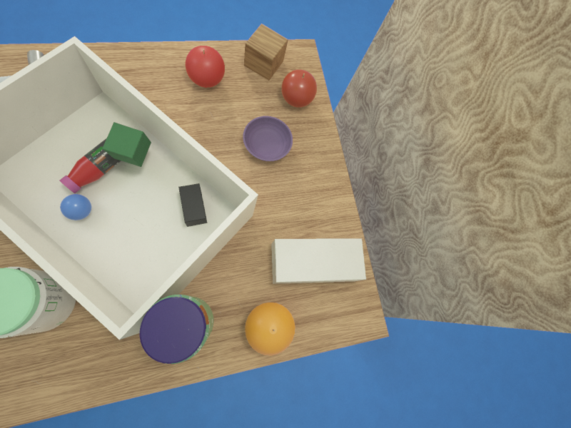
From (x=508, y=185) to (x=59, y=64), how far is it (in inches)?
28.13

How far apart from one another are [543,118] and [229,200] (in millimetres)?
478

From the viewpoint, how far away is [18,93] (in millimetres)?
469

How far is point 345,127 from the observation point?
0.996 meters

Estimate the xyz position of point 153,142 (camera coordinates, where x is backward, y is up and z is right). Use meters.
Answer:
(-0.585, 0.134, -0.247)

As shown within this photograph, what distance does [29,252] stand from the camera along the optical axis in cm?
39.6

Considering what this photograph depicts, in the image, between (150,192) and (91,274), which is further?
(150,192)

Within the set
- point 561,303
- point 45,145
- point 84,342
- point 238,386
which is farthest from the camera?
point 238,386

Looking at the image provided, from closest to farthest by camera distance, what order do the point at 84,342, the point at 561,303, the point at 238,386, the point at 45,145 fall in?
the point at 561,303 → the point at 84,342 → the point at 45,145 → the point at 238,386

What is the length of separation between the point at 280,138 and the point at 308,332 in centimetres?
37.1

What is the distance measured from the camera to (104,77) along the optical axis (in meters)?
0.513

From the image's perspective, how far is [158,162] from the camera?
0.576 m

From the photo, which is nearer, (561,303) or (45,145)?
(561,303)

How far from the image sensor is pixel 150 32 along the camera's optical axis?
5.067 feet

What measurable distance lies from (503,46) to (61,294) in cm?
72.9

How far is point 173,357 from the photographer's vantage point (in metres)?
0.366

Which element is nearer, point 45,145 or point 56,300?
point 56,300

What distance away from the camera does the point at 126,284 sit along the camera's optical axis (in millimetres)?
512

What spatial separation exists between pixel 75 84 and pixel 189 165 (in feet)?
0.754

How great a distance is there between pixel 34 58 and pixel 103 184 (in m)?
0.265

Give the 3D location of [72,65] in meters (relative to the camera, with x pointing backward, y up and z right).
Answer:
(-0.509, 0.240, -0.346)

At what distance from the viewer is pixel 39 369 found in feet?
1.521

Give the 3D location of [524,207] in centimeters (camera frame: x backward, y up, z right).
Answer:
(-45.2, 1.0, 34.5)
